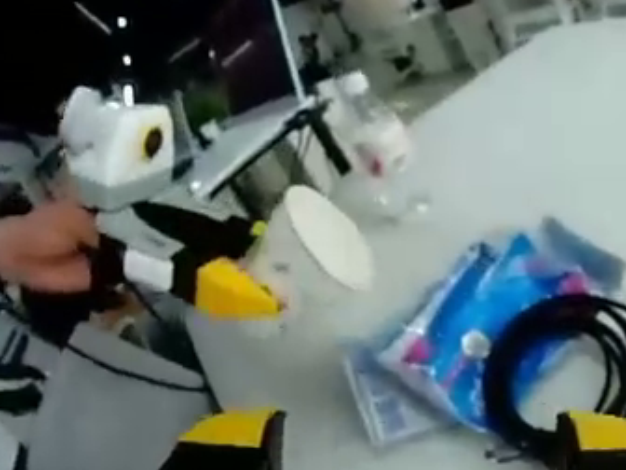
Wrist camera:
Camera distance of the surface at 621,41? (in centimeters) approx. 55.9 cm
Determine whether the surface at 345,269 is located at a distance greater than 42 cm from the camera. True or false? false
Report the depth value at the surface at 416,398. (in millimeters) approx. 243 mm
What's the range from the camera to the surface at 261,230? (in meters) approx. 0.287 m
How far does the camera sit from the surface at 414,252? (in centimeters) approx. 39.8 cm
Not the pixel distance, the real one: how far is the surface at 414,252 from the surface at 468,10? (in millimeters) approx. 3373 mm
